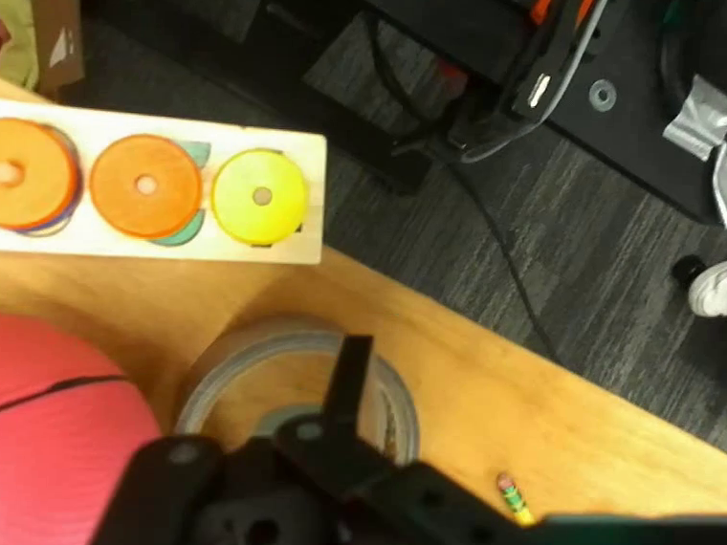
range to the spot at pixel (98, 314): 28.6 cm
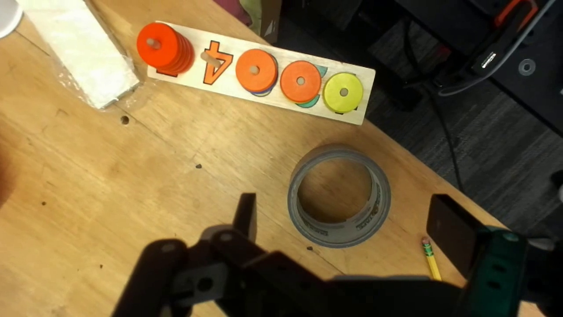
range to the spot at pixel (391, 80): 111.6 cm
